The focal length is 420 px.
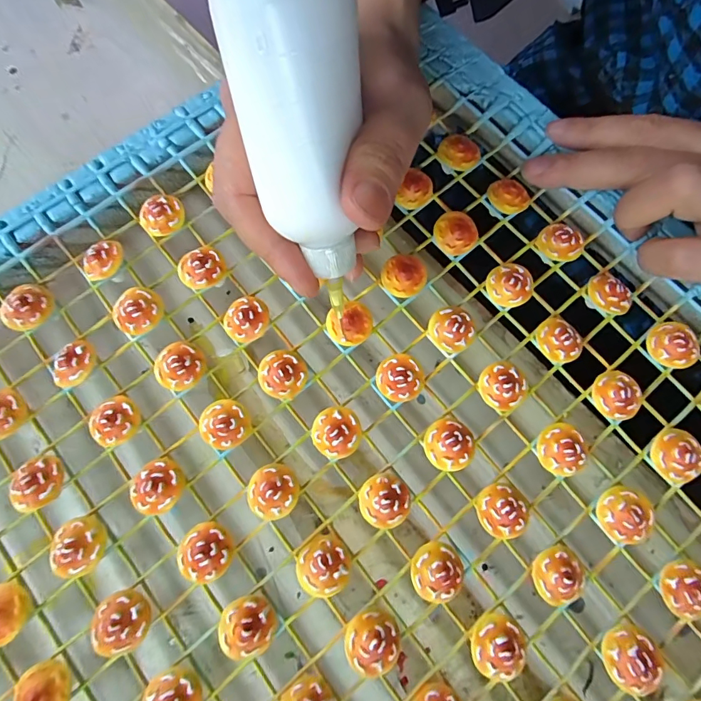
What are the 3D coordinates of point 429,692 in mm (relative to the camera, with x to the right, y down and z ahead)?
(29, 120, 155)

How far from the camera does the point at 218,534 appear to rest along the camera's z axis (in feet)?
0.550

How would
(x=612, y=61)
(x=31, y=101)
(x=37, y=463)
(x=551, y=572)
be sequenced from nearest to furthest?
(x=551, y=572) → (x=37, y=463) → (x=612, y=61) → (x=31, y=101)

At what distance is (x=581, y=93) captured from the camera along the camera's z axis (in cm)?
30.3

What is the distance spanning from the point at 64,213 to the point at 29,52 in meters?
0.170

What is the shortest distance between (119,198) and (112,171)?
0.016 meters

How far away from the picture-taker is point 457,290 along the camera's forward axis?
216 millimetres

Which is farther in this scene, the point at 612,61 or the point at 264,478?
the point at 612,61

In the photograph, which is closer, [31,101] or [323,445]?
[323,445]

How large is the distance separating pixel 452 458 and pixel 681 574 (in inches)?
3.57

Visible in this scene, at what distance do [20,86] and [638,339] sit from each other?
15.14 inches

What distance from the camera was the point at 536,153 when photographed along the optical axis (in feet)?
0.649

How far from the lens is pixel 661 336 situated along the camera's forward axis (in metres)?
0.169

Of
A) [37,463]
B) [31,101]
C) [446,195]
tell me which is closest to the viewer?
[37,463]

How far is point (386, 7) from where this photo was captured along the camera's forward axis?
0.164 metres

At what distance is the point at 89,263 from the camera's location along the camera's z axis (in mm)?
189

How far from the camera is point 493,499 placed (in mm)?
163

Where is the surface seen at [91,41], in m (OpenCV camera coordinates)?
(-0.168, -0.202, 0.276)

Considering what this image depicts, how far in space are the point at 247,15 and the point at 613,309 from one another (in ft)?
0.549

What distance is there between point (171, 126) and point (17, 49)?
17.0 centimetres

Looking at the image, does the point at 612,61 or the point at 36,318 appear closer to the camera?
the point at 36,318

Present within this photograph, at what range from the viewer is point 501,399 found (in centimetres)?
16.9

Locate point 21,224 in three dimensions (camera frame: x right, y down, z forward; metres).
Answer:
(-0.149, -0.058, 0.201)
